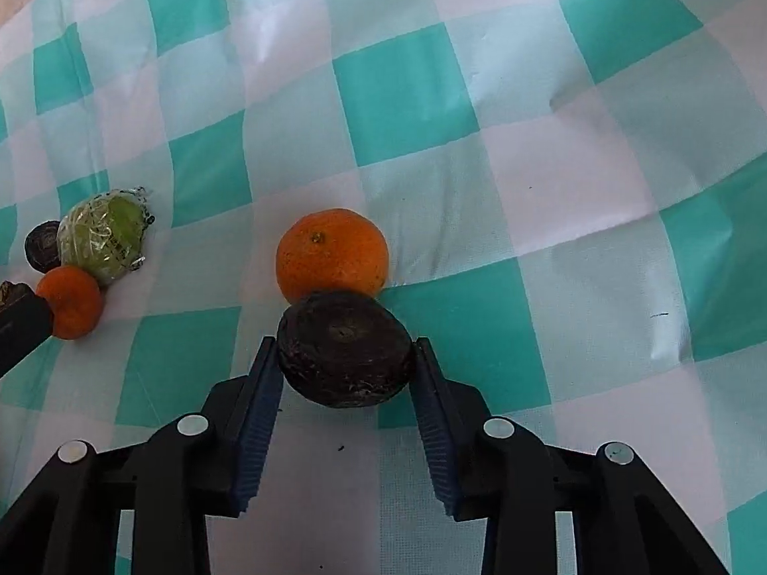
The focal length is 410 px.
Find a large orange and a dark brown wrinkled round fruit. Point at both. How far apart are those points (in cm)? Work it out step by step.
Large orange: pixel (329, 250), depth ~ 14.0 cm
Dark brown wrinkled round fruit: pixel (344, 349), depth ~ 11.1 cm
Offset in the image plane ~ 2.8 cm
Depth offset = 14.0 - 11.1 = 2.9 cm
Distance = sqrt(offset in the image plane**2 + depth offset**2) = sqrt(2.8**2 + 2.9**2) = 4.0 cm
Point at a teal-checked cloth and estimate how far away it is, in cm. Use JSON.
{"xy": [587, 83], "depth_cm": 14.0}
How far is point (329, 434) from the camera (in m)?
0.127
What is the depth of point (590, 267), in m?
0.127
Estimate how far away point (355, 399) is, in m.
0.107
